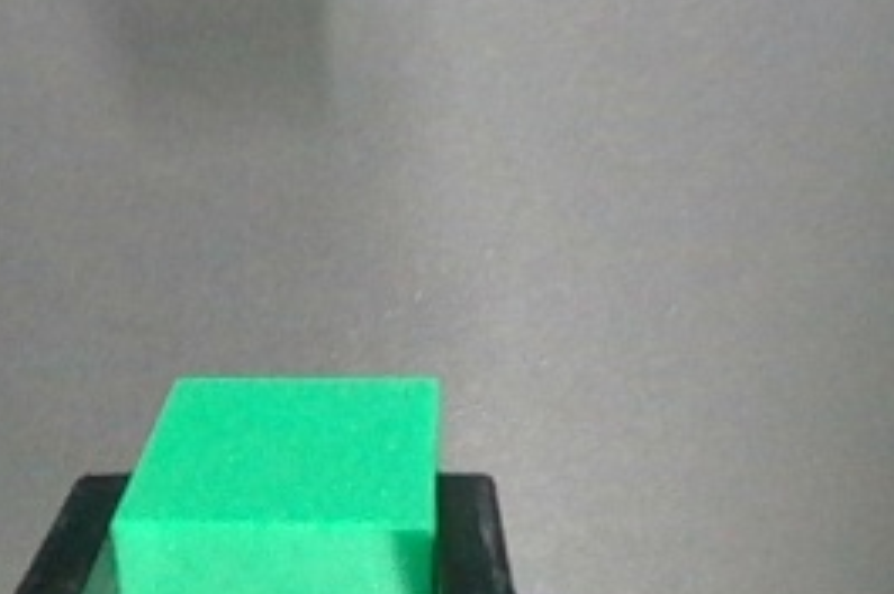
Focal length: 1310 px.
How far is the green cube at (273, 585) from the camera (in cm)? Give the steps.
Real size ≈ 3.4 cm
Edge pixels: (119, 585), (433, 585)
Size in pixels = 433 − 119 = 314 px
Distance from the camera = focal length × real size ÷ size in pixels = 1310 × 3.4 ÷ 314 = 14.2 cm
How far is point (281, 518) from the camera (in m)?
0.14
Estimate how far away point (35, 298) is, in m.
0.25
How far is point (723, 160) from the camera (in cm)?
24.9
